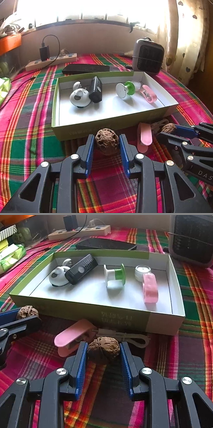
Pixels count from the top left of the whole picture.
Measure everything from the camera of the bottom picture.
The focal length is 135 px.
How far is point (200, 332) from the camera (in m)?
0.14
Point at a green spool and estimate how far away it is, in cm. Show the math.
Location: (117, 273)
Edge pixels: (104, 277), (125, 276)
Size in pixels = √((125 − 104)² + (277 − 276)²) = 21 px
Actual size ≈ 3.0 cm
Depth = focal length × actual size ÷ size in pixels = 135 × 3.0 ÷ 21 = 19.3 cm
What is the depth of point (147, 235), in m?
0.40
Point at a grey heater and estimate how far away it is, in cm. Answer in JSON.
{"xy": [194, 235], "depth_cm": 19.5}
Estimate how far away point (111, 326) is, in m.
0.16
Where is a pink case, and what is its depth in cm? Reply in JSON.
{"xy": [150, 288], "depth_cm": 16.7}
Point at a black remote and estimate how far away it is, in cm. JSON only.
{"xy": [82, 269], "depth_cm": 22.3}
